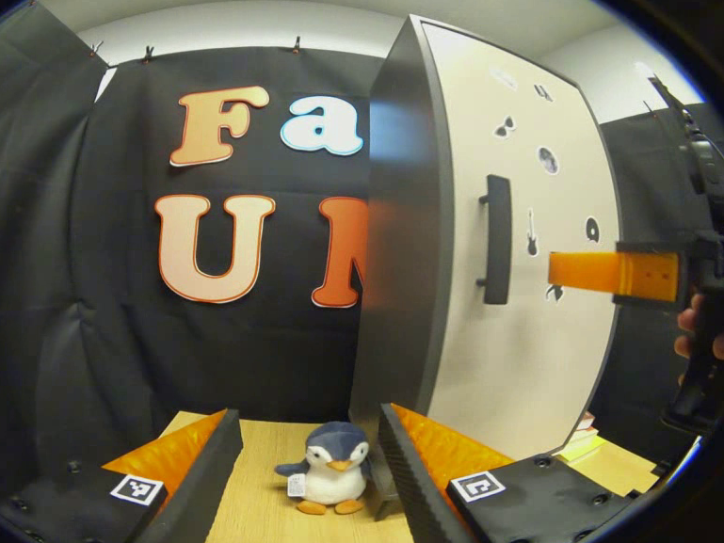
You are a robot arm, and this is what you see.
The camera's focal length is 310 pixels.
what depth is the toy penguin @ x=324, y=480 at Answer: Somewhere near 15.0 inches.
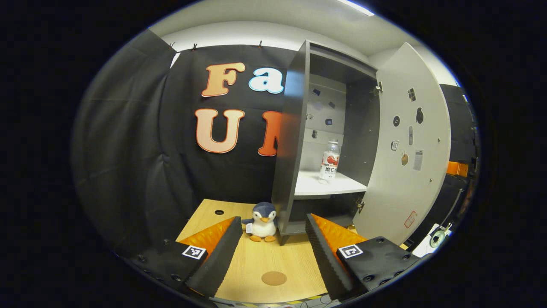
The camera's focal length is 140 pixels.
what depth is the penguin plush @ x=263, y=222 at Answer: Somewhere near 20.7 inches.
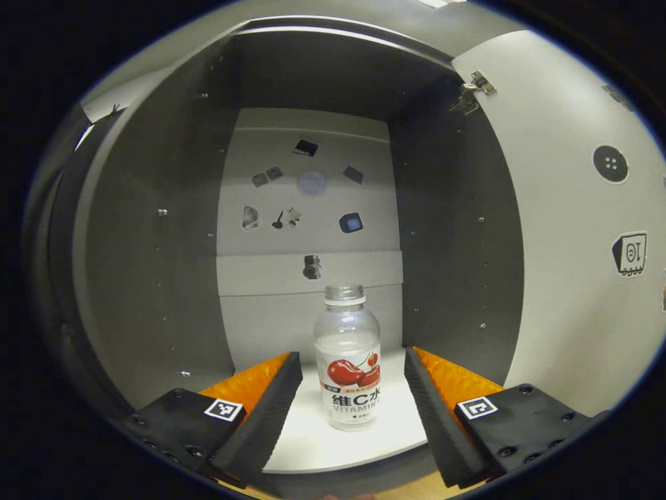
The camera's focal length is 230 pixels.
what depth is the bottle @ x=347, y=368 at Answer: Somewhere near 6.7 inches.
